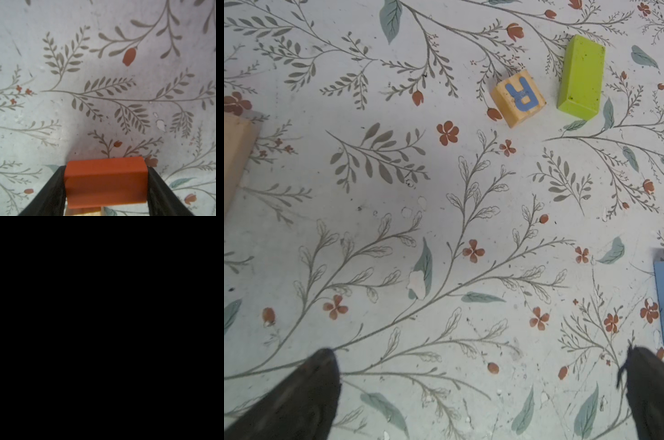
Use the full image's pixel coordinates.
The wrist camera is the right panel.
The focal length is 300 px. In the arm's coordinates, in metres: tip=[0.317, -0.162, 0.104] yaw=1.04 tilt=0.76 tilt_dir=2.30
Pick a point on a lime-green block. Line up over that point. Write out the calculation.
Lime-green block: at (581, 78)
Where the gripper would land: (436, 321)
Error right in the picture ≈ 0.109 m
Error up in the picture ≈ 0.168 m
Picture right, in the arm's axes = (cos(yaw), sin(yaw)) = (cos(1.04), sin(1.04)) = (0.506, 0.862)
Picture up, in the arm's axes = (-sin(yaw), cos(yaw)) = (-0.862, 0.506)
Move = error right * picture right + error up * picture up = 0.109 * (0.506, 0.862) + 0.168 * (-0.862, 0.506) = (-0.090, 0.179) m
Target = tip + move = (0.317, -0.162) + (-0.090, 0.179) = (0.227, 0.017) m
Length of the move = sqrt((-0.090)^2 + 0.179^2) = 0.200 m
Lined up before moving (within 0.02 m)? 0.200 >= 0.02, so no
